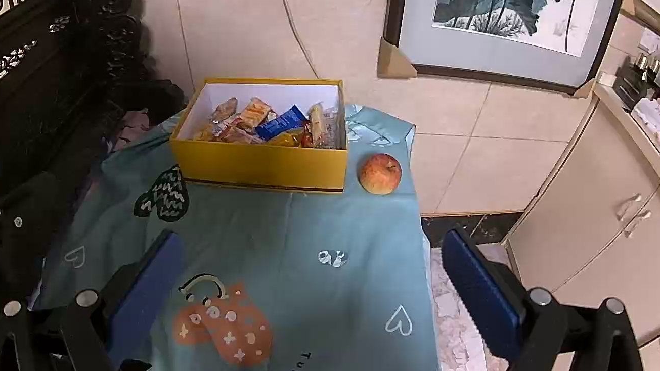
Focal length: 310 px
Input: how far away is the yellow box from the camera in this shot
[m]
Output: 0.538 m or so.
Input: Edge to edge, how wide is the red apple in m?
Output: Something like 0.081 m.
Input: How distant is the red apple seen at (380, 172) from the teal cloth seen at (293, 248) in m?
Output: I'd say 0.205 m.
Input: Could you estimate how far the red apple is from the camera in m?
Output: It's about 0.554 m away.
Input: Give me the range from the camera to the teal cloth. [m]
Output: 0.503 m or so.
